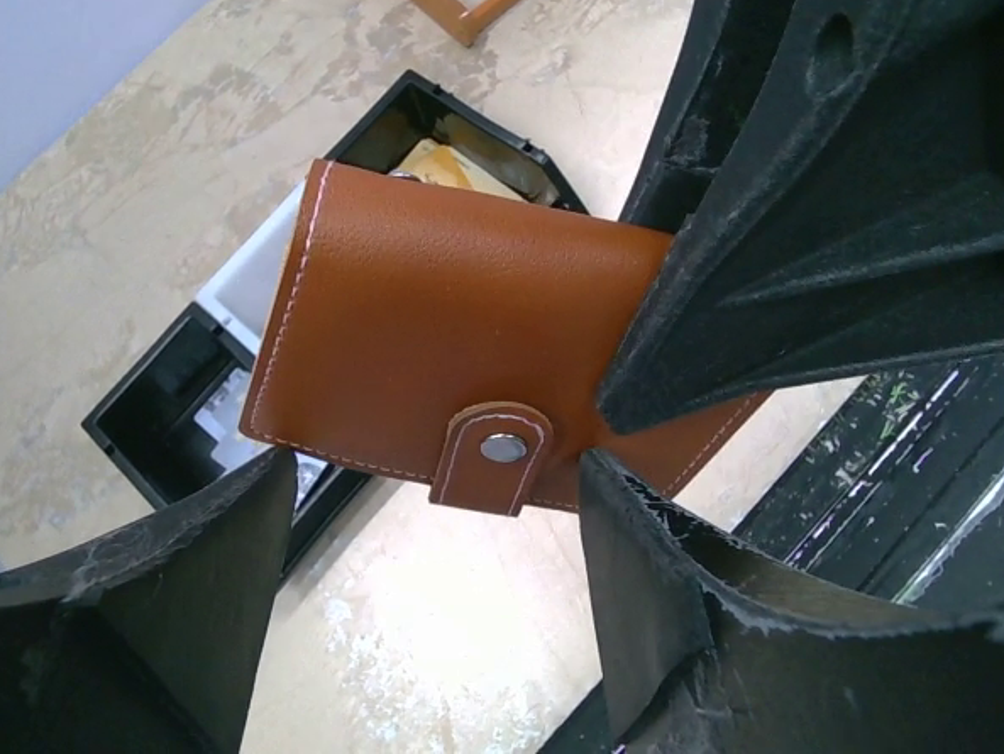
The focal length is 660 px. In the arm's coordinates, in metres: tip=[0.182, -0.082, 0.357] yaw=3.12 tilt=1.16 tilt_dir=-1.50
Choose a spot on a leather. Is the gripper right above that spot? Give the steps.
Leather: pixel (430, 304)
Going straight down, the gripper lands at: (439, 463)
Error right in the picture ≈ 0.009 m
Error up in the picture ≈ 0.020 m
Picture right, in the arm's axes = (cos(yaw), sin(yaw)) = (cos(3.12), sin(3.12)) = (-1.000, 0.022)
Picture up, in the arm's axes = (-sin(yaw), cos(yaw)) = (-0.022, -1.000)
Move = error right × picture right + error up × picture up = 0.009 × (-1.000, 0.022) + 0.020 × (-0.022, -1.000) = (-0.009, -0.020) m
Goal = tip + move = (0.182, -0.082) + (-0.009, -0.020) = (0.173, -0.102) m
Distance to move = √((-0.009)² + (-0.020)²) = 0.022 m
Lined up (within 0.02 m)? 0.022 ≥ 0.02, so no
